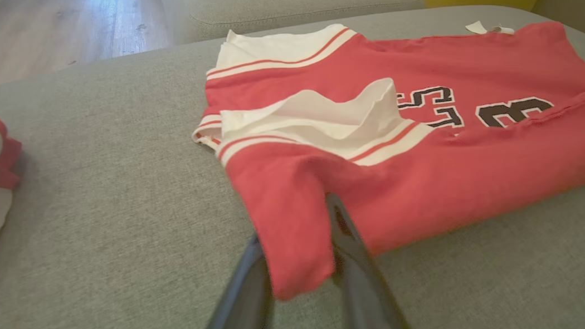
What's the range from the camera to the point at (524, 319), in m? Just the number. 0.126
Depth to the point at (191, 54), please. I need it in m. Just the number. 0.307
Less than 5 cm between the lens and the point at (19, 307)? No
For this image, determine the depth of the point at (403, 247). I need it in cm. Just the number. 14.8
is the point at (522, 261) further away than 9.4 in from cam No
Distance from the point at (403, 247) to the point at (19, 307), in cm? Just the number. 19.7
